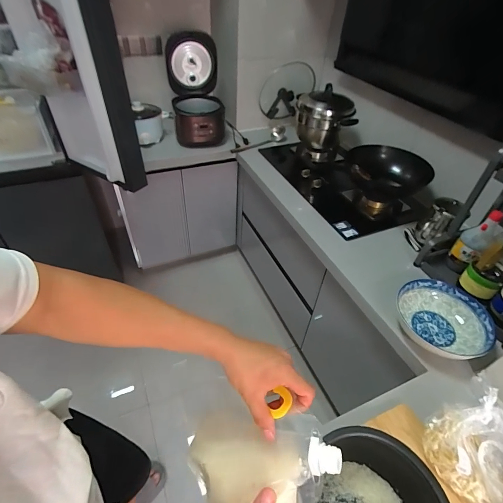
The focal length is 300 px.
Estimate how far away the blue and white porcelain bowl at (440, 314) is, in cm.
82.5
